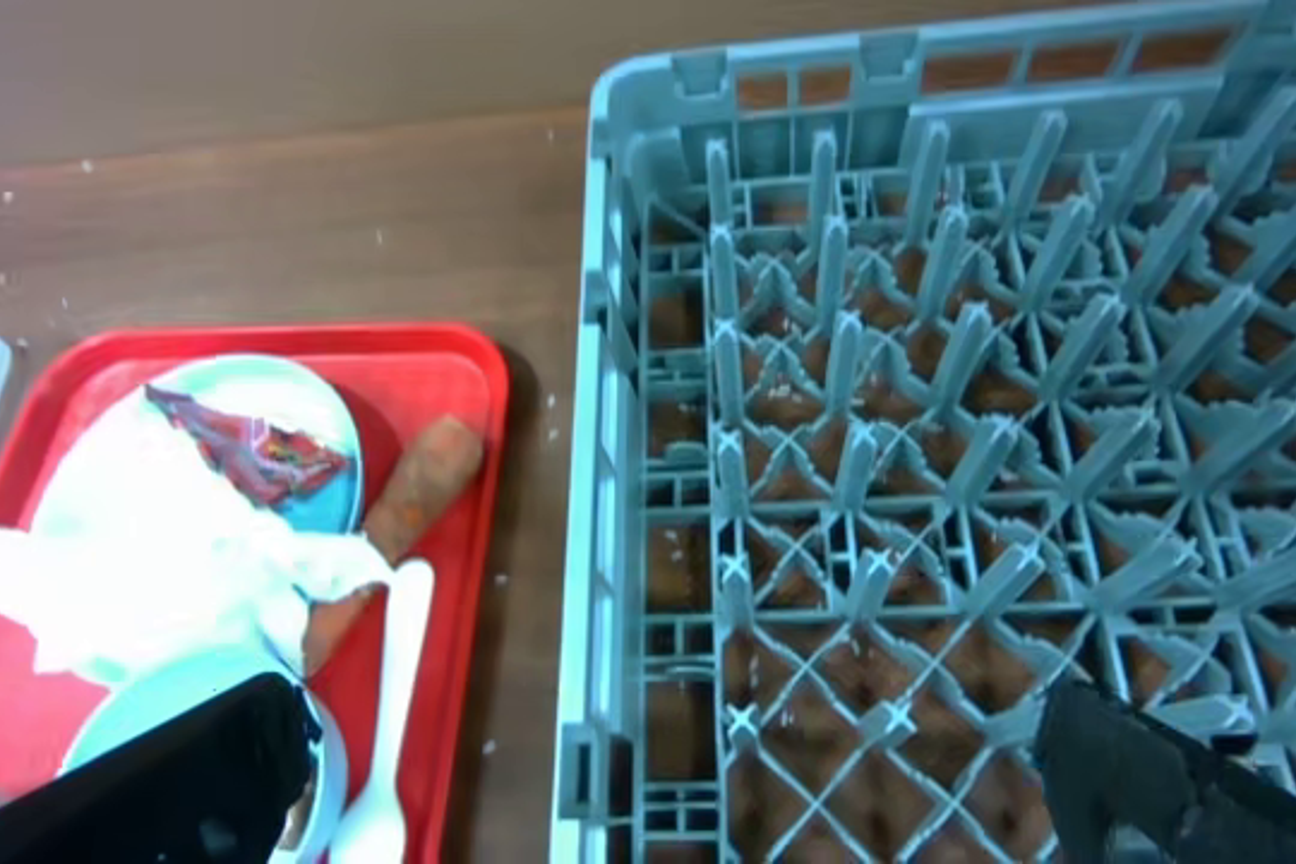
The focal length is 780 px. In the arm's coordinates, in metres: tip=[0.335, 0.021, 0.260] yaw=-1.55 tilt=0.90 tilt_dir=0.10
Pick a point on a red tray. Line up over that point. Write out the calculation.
Red tray: pixel (450, 361)
Going straight down, the gripper lands at: (732, 794)
Gap right in the picture ≈ -0.157 m
Gap up in the picture ≈ 0.226 m
Picture right, in the arm's axes = (cos(yaw), sin(yaw)) = (cos(-1.55), sin(-1.55)) = (0.021, -1.000)
Picture up, in the arm's axes = (-sin(yaw), cos(yaw)) = (1.000, 0.021)
Move = gap right × picture right + gap up × picture up = -0.157 × (0.021, -1.000) + 0.226 × (1.000, 0.021) = (0.223, 0.162) m
Target = tip + move = (0.335, 0.021) + (0.223, 0.162) = (0.558, 0.183) m
Length of the move = √(0.223² + 0.162²) = 0.276 m
Lined up to begin with (within 0.02 m)? 0.276 ≥ 0.02, so no
